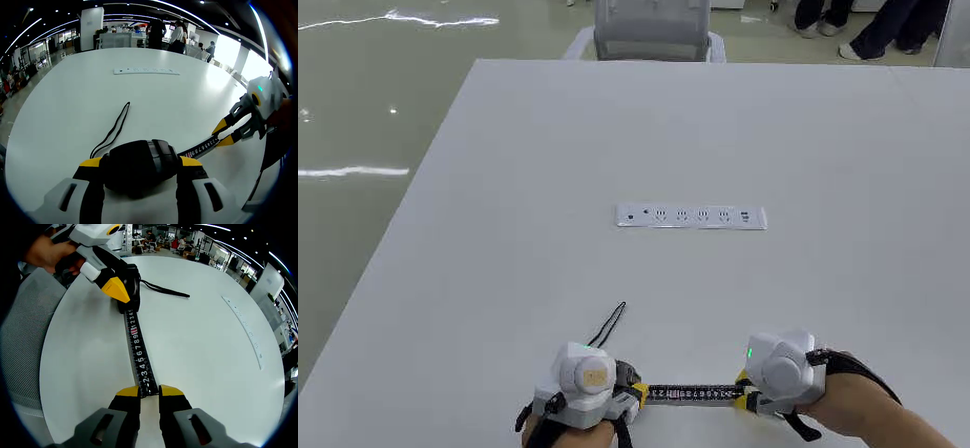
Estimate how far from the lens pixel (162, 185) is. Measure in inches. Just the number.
4.6
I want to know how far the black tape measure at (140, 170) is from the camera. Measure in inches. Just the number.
2.8
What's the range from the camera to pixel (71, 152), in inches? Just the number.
5.2
